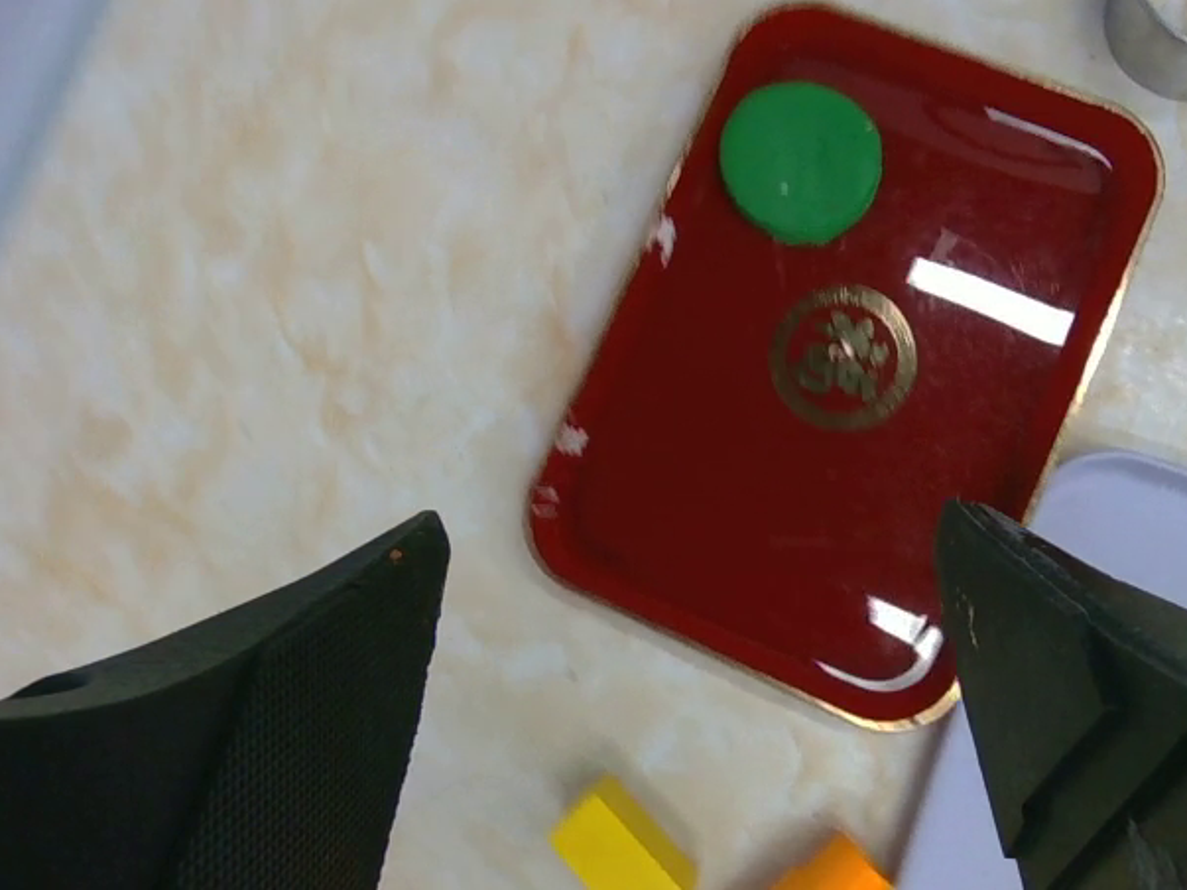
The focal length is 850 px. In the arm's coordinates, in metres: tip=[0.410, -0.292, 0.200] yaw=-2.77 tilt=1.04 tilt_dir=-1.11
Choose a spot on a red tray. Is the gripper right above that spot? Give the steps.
Red tray: pixel (739, 497)
Where the gripper would land: (776, 544)
Gap right in the image ≈ -0.014 m
Gap up in the image ≈ 0.017 m
Image right, in the arm's axes = (cos(yaw), sin(yaw)) = (cos(-2.77), sin(-2.77)) = (-0.932, -0.363)
Image up, in the arm's axes = (-sin(yaw), cos(yaw)) = (0.363, -0.932)
Move = gap right × image right + gap up × image up = -0.014 × (-0.932, -0.363) + 0.017 × (0.363, -0.932) = (0.019, -0.011) m
Goal = tip + move = (0.410, -0.292) + (0.019, -0.011) = (0.429, -0.303) m
Distance to move = √(0.019² + (-0.011)²) = 0.022 m
Lined up (within 0.02 m)? 0.022 ≥ 0.02, so no
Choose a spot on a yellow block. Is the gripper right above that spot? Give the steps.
Yellow block: pixel (611, 841)
Where the gripper would land: (776, 544)
Gap right in the image ≈ -0.057 m
Gap up in the image ≈ -0.101 m
Image right, in the arm's axes = (cos(yaw), sin(yaw)) = (cos(-2.77), sin(-2.77)) = (-0.932, -0.363)
Image up, in the arm's axes = (-sin(yaw), cos(yaw)) = (0.363, -0.932)
Move = gap right × image right + gap up × image up = -0.057 × (-0.932, -0.363) + (-0.101) × (0.363, -0.932) = (0.016, 0.115) m
Goal = tip + move = (0.410, -0.292) + (0.016, 0.115) = (0.426, -0.177) m
Distance to move = √(0.016² + 0.115²) = 0.116 m
Lined up (within 0.02 m)? 0.116 ≥ 0.02, so no
